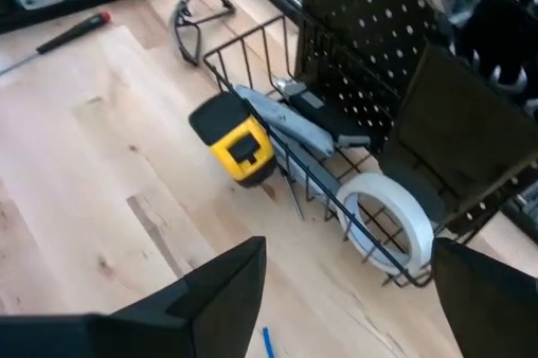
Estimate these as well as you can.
Right or left: which way to slide the gripper toward the white tape roll at column 384, row 225? Tell me briefly. I'm going with right.
Is the yellow tape measure at column 236, row 144 left or right of the robot hand? Use a full sentence. For the yellow tape measure at column 236, row 144, it's left.
Would the hand remain short of the yellow tape measure at column 236, row 144 following a 5.8 in forward move along its axis? yes
How far is the white tape roll at column 384, row 225 in front of your fingers, counting only the direction they point, in inches? Tell me briefly. Roughly 10.3 in ahead of the tips.
